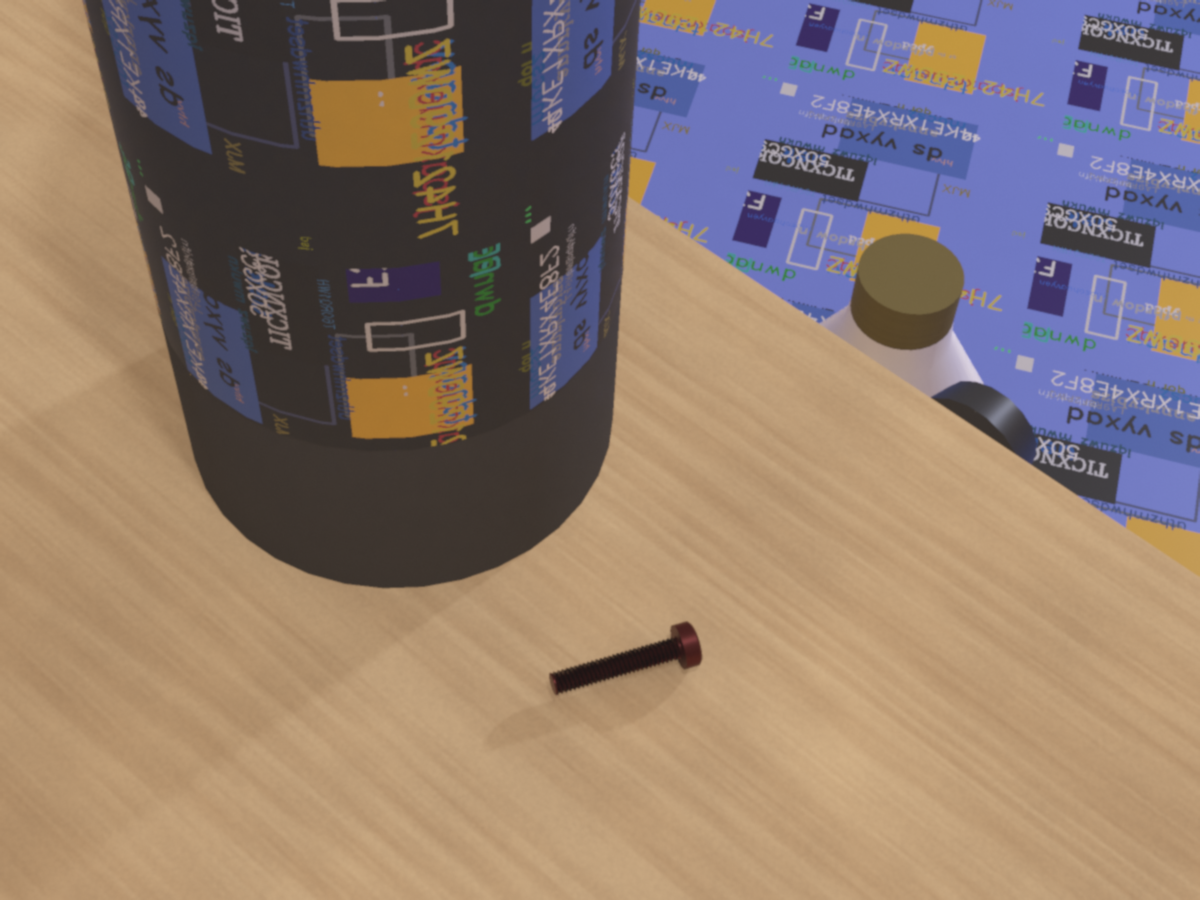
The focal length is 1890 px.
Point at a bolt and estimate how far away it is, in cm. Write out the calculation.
Pixel: (633, 660)
Endpoints: (551, 685), (699, 641)
Span in pixels = sqrt((699 - 551)^2 + (685 - 641)^2) = 154 px
Actual span: about 2.5 cm
Distance from the camera = focal length * actual span / span in pixels = 1890 * 2.5 / 154 = 30.7 cm
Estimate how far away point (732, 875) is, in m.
0.292
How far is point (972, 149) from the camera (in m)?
0.998
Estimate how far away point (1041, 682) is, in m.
0.314
